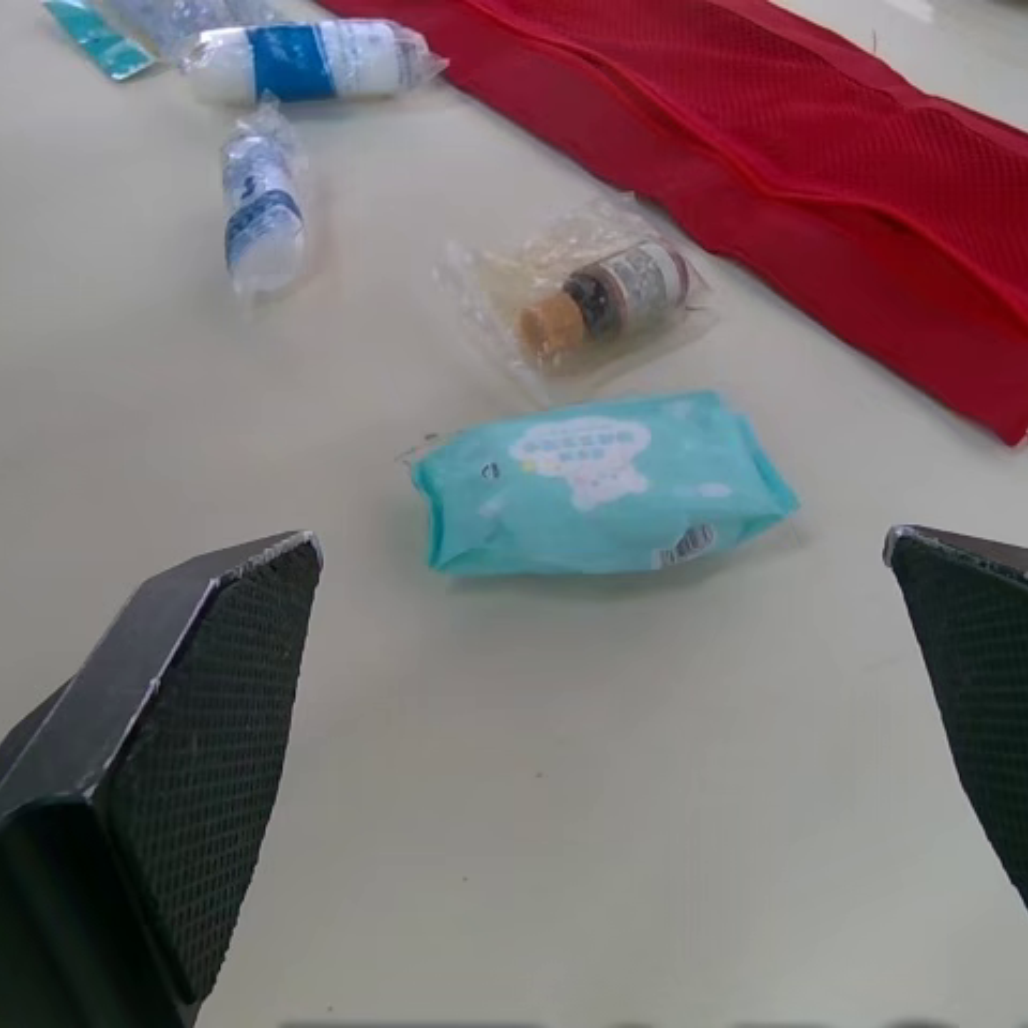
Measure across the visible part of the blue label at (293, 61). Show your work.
Physical span: about 2.9 cm
Edge pixels: (255, 67), (323, 58)
Apparent span = sqrt((323 - 255)^2 + (67 - 58)^2) = 69 px
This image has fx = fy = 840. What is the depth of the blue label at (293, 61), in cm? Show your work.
Distance from the camera = focal length * physical span / apparent span = 840 * 2.9 / 69 = 35.3 cm
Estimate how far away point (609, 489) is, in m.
0.226
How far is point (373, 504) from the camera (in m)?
0.244
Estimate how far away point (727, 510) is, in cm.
23.1
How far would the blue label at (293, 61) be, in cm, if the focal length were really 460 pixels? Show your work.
Distance from the camera = focal length * physical span / apparent span = 460 * 2.9 / 69 = 19.3 cm
